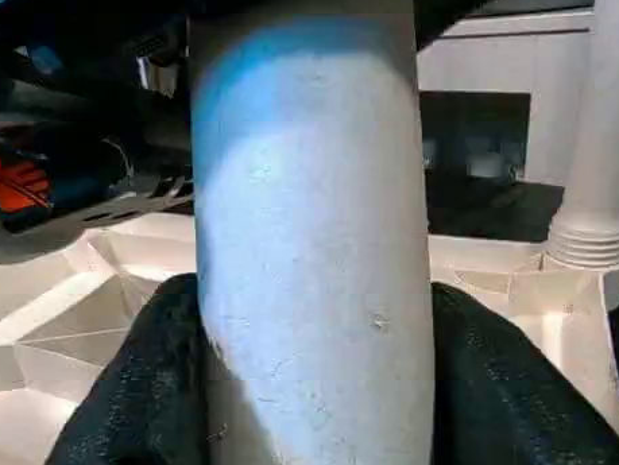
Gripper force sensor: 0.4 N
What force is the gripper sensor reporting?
The gripper force sensor reports 0.4 N.

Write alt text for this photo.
A pale cylindrical piece between two black gripper fingers, above a ribbed cream plastic surface.

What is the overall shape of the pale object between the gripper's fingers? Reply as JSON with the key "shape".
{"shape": "cylinder"}

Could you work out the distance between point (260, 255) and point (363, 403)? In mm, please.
28 mm

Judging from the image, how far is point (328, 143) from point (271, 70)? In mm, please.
14 mm

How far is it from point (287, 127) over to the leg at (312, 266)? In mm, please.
22 mm

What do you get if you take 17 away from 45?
Taking 17 away from 45 leaves 28.

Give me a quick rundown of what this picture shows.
A pale, rounded post-like object stands upright in the middle, with a black gripper finger on each side. Behind it is a cream plastic surface with raised ribs, with another pale column on the right. Dark clutter with a bit of orange-red fills the upper left.

